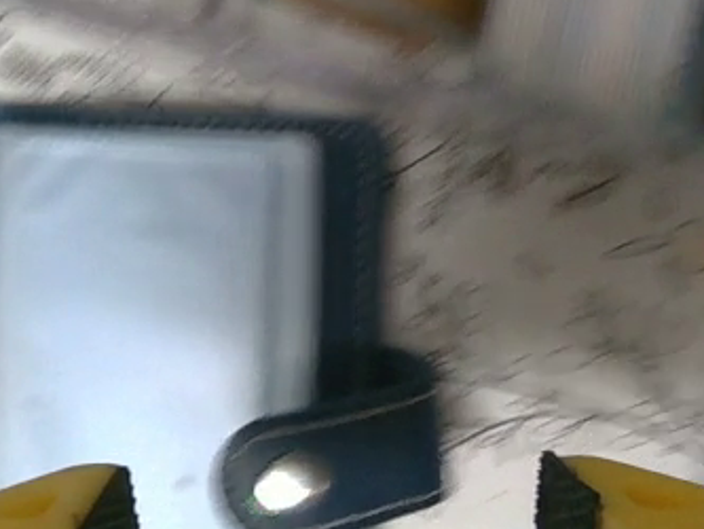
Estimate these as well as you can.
Depth of pixel (485, 447) from the viewer? Answer: Looks like 155 mm.
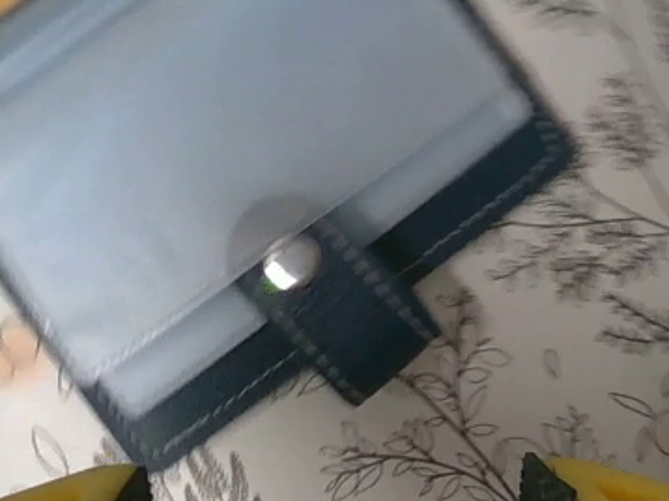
Depth of pixel (228, 391) from the viewer? Answer: Looks like 141 mm.
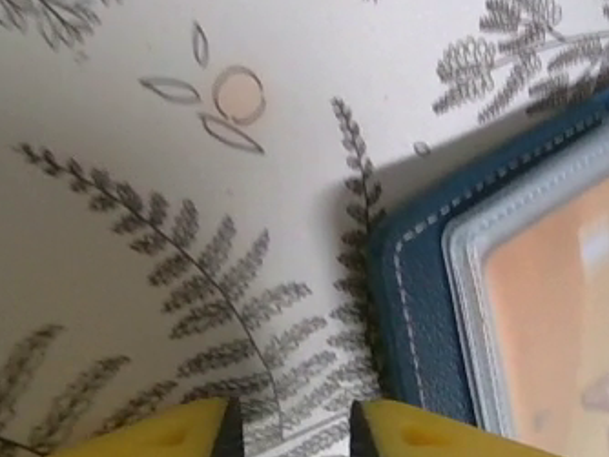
Depth of pixel (228, 172) from the viewer? Answer: Looks like 93 mm.
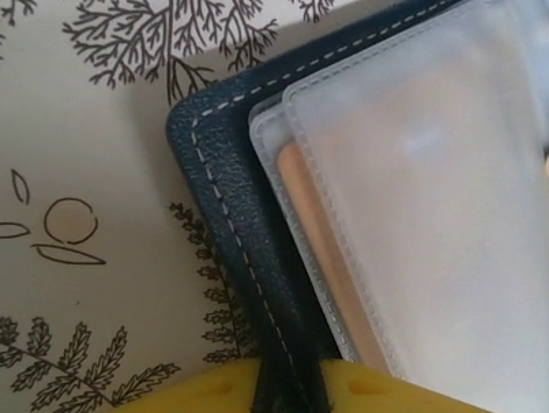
Depth of pixel (376, 17) from the viewer? Answer: Looks like 92 mm.
